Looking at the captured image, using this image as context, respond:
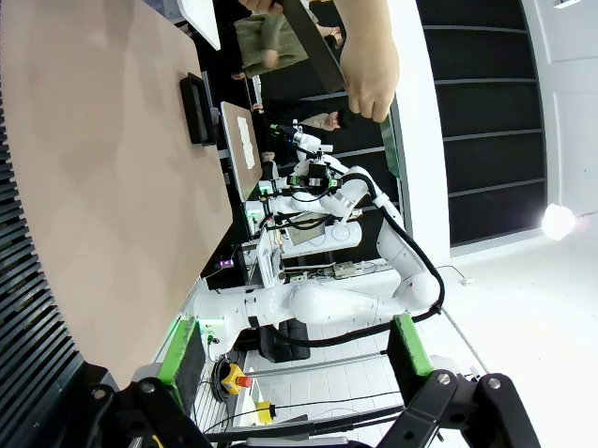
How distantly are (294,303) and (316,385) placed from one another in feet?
8.867

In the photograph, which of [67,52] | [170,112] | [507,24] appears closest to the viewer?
[67,52]

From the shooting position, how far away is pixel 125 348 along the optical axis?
0.358 meters

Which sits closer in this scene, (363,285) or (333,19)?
(333,19)

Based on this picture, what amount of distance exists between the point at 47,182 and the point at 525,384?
11.441 feet

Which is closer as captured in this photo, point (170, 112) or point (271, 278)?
point (170, 112)

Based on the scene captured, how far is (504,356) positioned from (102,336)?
3580 millimetres

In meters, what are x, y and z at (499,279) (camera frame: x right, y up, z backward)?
(2.776, -0.755, -4.089)

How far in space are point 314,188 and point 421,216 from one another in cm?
415.6

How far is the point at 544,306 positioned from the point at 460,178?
2.316 metres

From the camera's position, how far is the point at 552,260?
409.0 cm

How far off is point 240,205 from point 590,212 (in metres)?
4.752

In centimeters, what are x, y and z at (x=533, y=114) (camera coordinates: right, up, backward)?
(385.8, 182.2, -444.9)

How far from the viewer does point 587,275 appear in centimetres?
345.0

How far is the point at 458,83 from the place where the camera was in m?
4.339

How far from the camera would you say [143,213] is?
48.3 cm

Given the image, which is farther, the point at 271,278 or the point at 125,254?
the point at 271,278

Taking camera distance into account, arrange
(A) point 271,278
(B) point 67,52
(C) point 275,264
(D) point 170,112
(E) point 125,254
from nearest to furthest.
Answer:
1. (B) point 67,52
2. (E) point 125,254
3. (D) point 170,112
4. (A) point 271,278
5. (C) point 275,264

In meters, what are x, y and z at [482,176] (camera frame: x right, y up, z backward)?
(2.864, 0.758, -4.763)

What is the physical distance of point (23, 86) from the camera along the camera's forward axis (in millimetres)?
235

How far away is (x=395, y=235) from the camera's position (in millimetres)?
1006

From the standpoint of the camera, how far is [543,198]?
16.008 feet

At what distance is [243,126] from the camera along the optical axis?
241.0 centimetres
